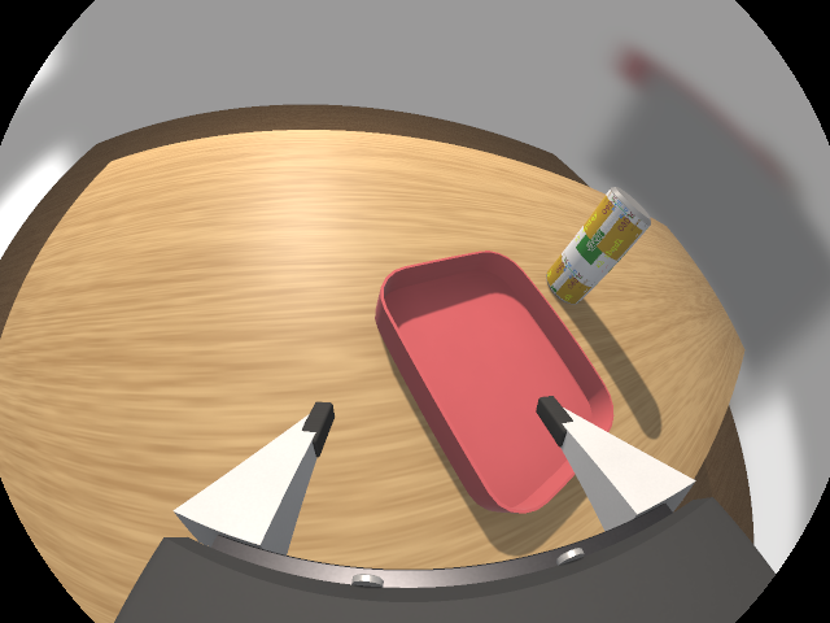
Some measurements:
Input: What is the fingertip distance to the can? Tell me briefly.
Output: About 22.9 cm from the can.
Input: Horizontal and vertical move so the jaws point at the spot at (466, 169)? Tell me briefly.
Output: Jog 8.4 cm to the right and 18.3 cm up.
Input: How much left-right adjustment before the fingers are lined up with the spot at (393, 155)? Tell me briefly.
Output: It comes to 3.7 cm to the left.
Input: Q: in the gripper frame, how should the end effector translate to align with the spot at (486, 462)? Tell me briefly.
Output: Roughly 4.0 cm to the right and 7.9 cm down.
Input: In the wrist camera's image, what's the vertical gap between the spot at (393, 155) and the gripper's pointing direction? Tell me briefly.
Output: Target offset 19.7 cm up.
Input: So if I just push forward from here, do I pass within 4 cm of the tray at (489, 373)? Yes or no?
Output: No.
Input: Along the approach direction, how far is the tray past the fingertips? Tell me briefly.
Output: The tray: 10.0 cm.
